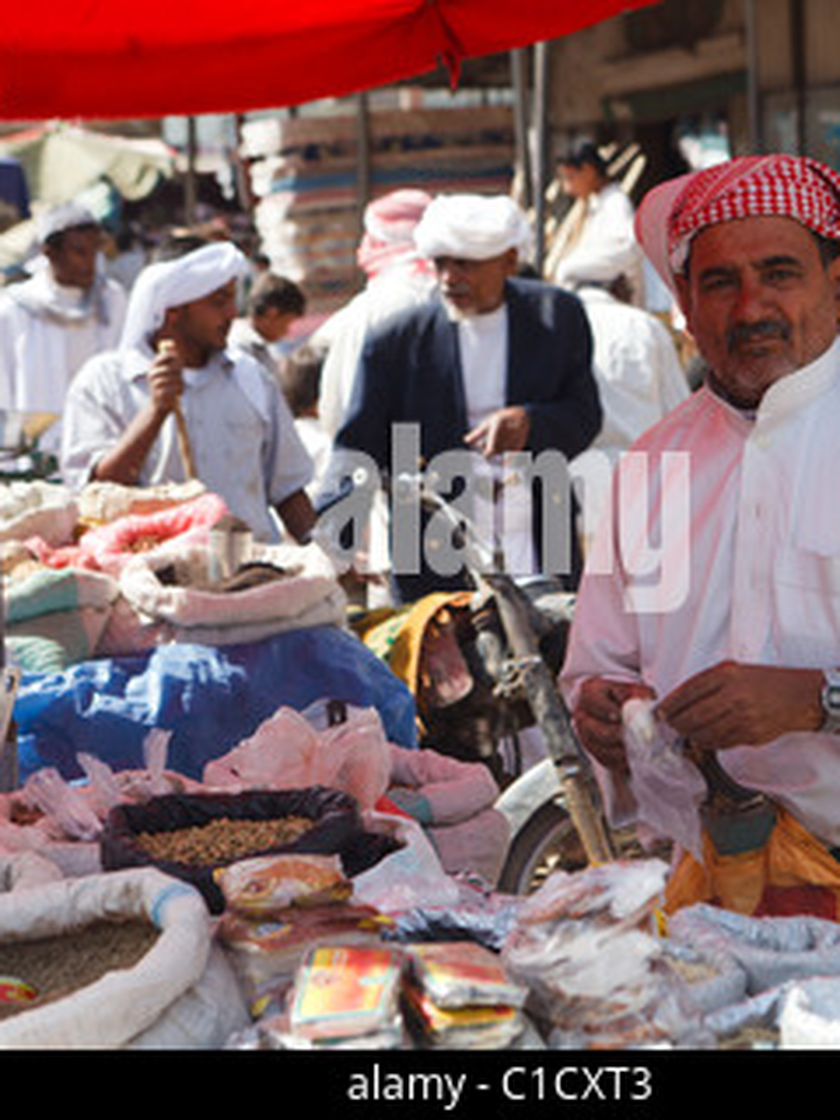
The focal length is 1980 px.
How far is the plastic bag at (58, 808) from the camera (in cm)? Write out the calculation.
Endpoints: (30, 776), (98, 832)
True span ≈ 11.4 cm
Span in pixels = √((98 − 30)² + (832 − 776)²) = 88 px
Depth = focal length × true span / span in pixels = 1980 × 11.4 / 88 = 256.5 cm
